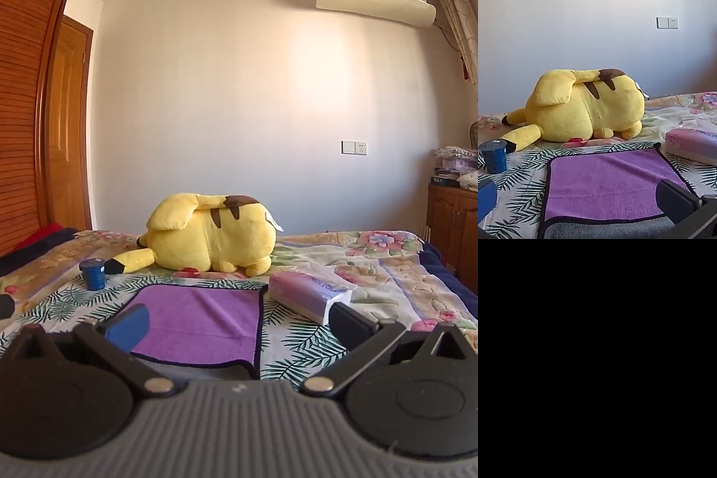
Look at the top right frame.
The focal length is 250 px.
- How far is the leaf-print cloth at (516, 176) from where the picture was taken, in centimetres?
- 52.7 cm
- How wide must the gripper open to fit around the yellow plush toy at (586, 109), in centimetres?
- 21.0 cm
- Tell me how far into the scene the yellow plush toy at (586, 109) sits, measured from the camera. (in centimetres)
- 73.5 cm
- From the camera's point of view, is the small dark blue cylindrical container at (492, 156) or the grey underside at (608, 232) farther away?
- the small dark blue cylindrical container
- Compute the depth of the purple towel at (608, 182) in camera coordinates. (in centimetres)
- 47.8 cm
